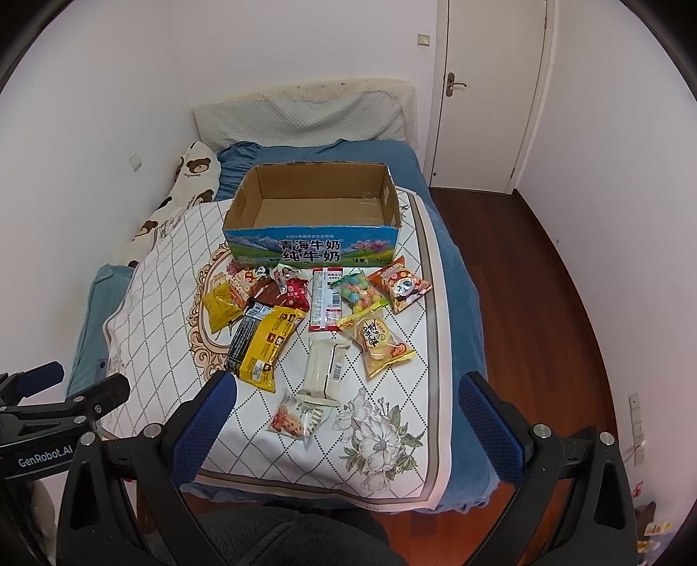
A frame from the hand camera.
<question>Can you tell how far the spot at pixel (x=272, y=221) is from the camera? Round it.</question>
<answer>0.60 metres</answer>
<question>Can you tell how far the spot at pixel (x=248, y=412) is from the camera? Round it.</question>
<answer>0.43 metres</answer>
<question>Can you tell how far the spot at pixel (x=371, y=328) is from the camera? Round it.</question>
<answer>0.46 metres</answer>
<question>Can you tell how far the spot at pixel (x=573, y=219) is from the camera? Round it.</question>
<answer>1.23 metres</answer>
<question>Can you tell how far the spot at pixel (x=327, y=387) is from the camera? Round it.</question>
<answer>0.42 metres</answer>
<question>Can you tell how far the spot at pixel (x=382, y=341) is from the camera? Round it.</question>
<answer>0.45 metres</answer>
